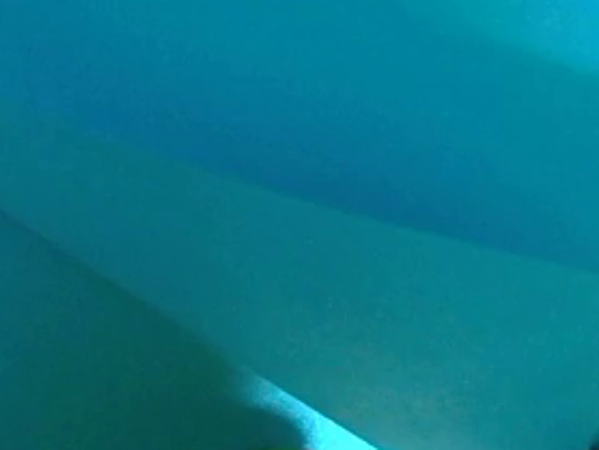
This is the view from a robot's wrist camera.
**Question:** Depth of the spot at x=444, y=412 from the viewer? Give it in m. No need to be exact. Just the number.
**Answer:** 0.09

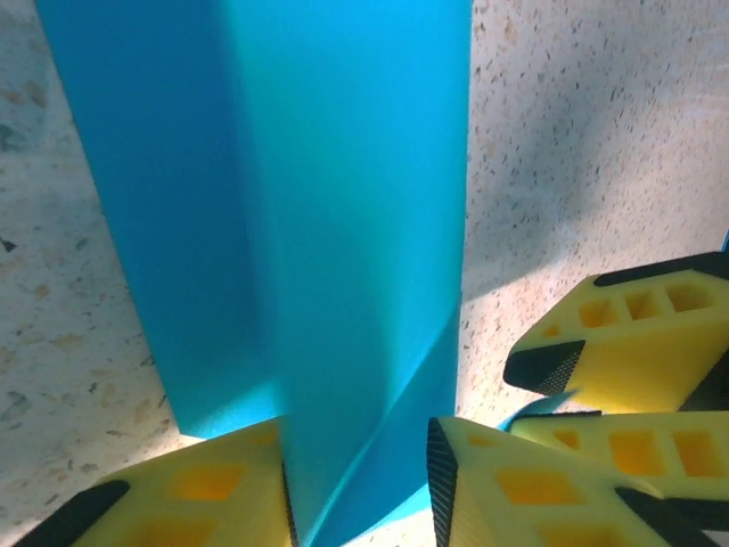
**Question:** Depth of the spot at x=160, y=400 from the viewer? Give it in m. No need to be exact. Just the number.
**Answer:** 0.09

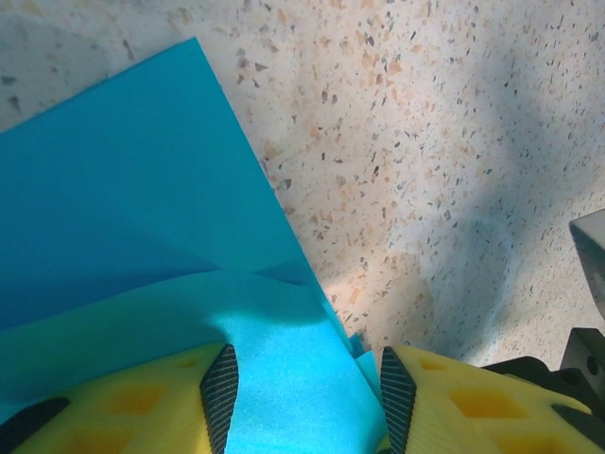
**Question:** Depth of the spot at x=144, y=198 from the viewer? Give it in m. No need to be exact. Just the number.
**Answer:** 0.07

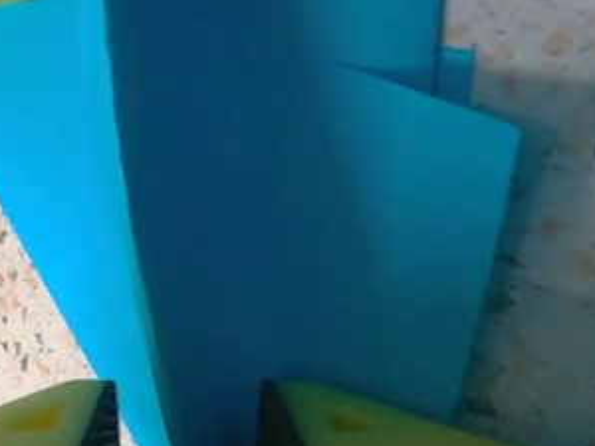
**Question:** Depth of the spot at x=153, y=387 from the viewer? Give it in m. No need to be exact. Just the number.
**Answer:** 0.11

